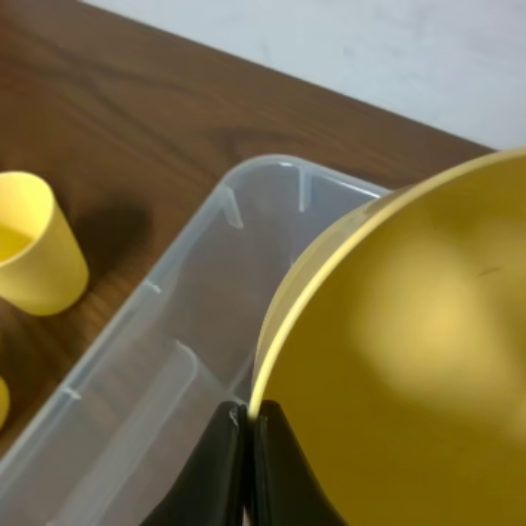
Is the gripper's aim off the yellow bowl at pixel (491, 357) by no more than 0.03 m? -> No
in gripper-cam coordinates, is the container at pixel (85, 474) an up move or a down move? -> Down
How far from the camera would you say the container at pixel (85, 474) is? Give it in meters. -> 0.184 m
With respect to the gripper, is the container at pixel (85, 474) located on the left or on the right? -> Left
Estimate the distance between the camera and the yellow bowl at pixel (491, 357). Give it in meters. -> 0.141 m
